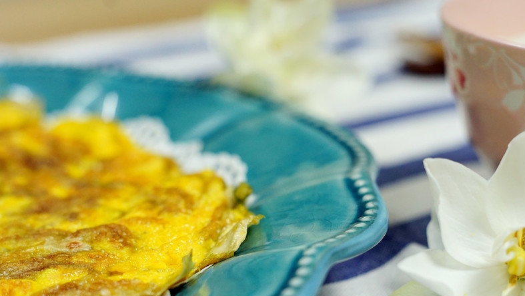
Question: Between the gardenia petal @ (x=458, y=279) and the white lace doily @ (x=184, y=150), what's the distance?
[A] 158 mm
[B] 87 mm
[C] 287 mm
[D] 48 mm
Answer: A

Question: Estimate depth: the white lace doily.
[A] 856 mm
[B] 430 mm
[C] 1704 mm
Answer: B

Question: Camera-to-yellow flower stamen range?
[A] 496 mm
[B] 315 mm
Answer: B

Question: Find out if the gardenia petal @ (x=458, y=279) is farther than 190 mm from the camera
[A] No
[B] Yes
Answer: B

